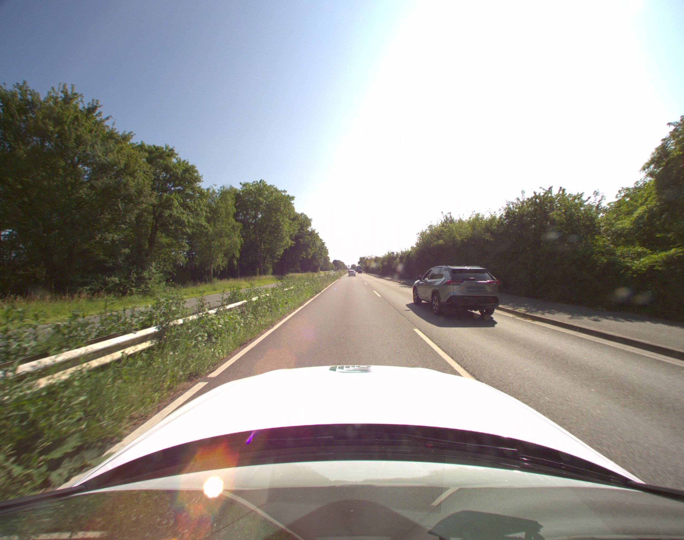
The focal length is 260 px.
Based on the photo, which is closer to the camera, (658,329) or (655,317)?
(658,329)

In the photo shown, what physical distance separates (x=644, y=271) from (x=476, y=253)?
10.4 m

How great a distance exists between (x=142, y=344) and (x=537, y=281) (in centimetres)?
1394

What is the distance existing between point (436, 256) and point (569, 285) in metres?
15.8

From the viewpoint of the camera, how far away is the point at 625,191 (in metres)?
11.5

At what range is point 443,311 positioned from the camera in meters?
7.83

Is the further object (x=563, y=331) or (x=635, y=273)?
(x=635, y=273)

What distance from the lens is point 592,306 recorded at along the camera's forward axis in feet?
28.7

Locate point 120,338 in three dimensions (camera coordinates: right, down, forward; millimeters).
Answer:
(-2967, 910, 3360)

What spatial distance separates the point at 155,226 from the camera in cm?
2160

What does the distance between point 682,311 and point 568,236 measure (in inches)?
185

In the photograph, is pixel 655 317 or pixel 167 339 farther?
pixel 655 317

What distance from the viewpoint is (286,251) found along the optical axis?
5503 cm

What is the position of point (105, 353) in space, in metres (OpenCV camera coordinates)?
(-3.01, 1.05, 3.20)

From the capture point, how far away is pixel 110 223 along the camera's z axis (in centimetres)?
1601

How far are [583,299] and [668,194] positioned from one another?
13.2ft

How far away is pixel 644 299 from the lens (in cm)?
765

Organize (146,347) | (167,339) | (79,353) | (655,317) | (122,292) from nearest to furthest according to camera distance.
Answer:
(79,353), (146,347), (167,339), (655,317), (122,292)

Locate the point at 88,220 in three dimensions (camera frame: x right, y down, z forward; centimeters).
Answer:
(-1565, -288, 1547)

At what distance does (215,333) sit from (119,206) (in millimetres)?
15493

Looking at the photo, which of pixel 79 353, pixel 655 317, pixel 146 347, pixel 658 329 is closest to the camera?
pixel 79 353

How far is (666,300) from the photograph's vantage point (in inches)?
267

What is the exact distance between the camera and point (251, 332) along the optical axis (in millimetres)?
5831
